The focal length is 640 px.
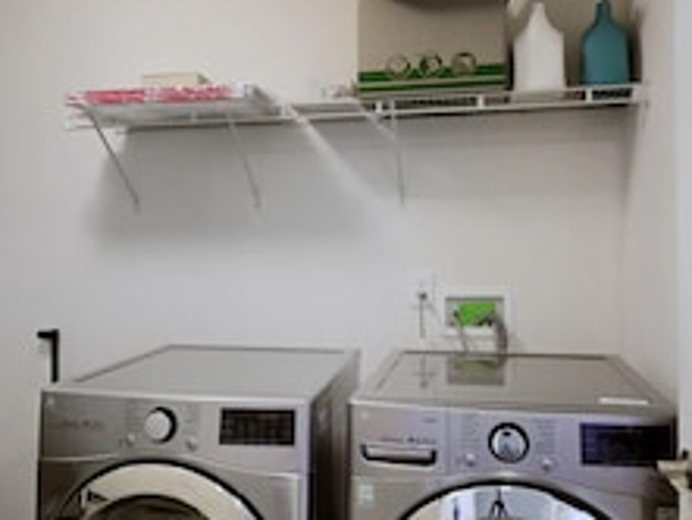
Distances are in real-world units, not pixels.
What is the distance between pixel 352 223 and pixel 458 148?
399 millimetres

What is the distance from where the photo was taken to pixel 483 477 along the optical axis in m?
1.27

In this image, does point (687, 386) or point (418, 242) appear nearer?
point (687, 386)

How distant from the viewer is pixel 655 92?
4.98ft

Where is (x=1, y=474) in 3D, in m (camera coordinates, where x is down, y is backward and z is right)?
(0.73, -2.20, -1.18)

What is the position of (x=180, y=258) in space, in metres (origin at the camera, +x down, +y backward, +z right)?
(-0.01, -2.11, -0.55)

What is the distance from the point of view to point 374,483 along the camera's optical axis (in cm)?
132

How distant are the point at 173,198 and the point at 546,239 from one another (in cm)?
120

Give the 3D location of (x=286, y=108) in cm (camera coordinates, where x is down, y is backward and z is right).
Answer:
(-45, -183, -17)

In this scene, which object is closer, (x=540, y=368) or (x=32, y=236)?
(x=540, y=368)

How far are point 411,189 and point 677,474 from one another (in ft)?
3.69

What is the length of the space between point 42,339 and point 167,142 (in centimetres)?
80

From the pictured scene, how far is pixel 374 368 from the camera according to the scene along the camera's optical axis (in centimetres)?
196

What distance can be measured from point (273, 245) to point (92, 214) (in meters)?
0.65

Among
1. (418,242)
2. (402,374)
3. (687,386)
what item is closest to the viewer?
(687,386)

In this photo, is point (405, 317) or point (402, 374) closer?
point (402, 374)

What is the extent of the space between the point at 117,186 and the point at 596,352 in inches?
63.5

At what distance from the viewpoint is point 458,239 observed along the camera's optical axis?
1933mm

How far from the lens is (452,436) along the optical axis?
1.29 metres

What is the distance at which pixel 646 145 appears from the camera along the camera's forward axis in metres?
1.60

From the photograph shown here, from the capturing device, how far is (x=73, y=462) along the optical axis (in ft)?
4.70

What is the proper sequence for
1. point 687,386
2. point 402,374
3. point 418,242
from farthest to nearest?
point 418,242, point 402,374, point 687,386

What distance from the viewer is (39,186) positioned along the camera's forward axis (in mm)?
2173
